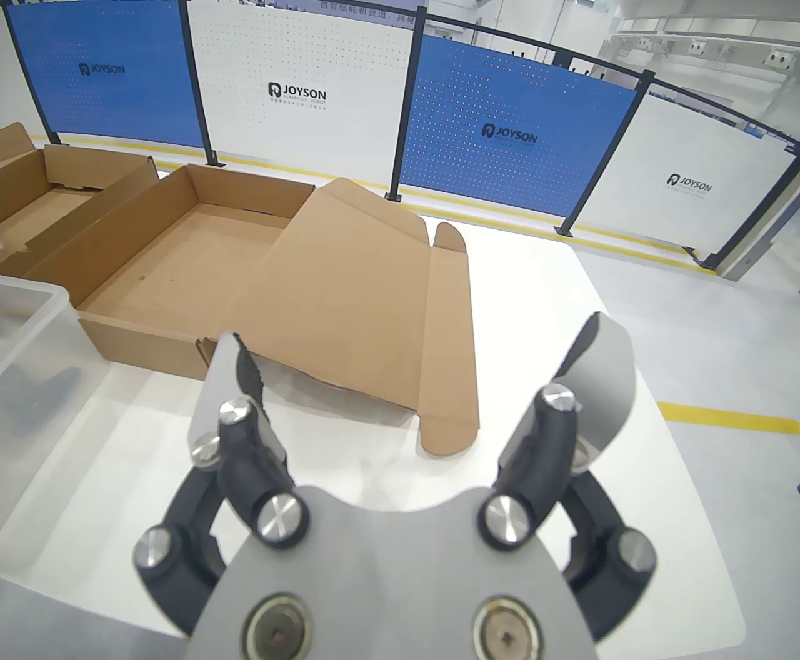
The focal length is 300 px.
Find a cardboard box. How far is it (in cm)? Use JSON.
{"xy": [332, 282], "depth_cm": 34.8}
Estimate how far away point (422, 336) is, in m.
0.368
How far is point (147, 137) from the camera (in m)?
2.269
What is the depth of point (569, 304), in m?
0.468
